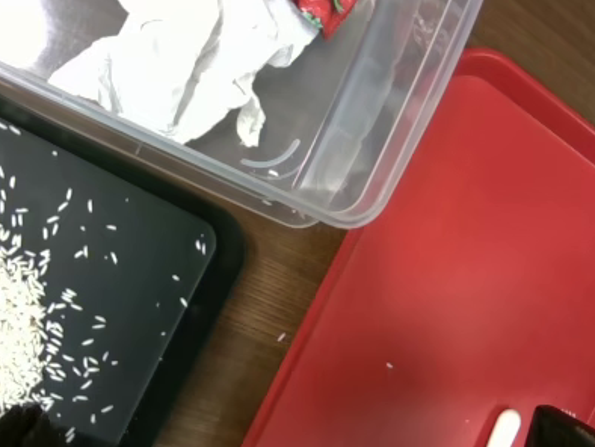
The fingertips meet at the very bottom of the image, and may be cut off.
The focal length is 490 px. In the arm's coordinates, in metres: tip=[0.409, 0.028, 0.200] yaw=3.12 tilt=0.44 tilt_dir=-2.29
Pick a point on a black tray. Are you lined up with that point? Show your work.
Black tray: at (178, 239)
Spot straight below the gripper: (188, 272)
Error right in the image: about -0.006 m
Error up in the image: about 0.020 m
Image right, in the arm's axes = (cos(yaw), sin(yaw)) = (cos(3.12), sin(3.12)) = (-1.000, 0.022)
Image up, in the arm's axes = (-sin(yaw), cos(yaw)) = (-0.022, -1.000)
Move = error right * image right + error up * image up = -0.006 * (-1.000, 0.022) + 0.020 * (-0.022, -1.000) = (0.006, -0.020) m
New position = tip + move = (0.409, 0.028) + (0.006, -0.020) = (0.415, 0.008) m
Distance to move = sqrt(0.006^2 + (-0.020)^2) = 0.021 m
Lined up (within 0.02 m)? 0.021 >= 0.02, so no
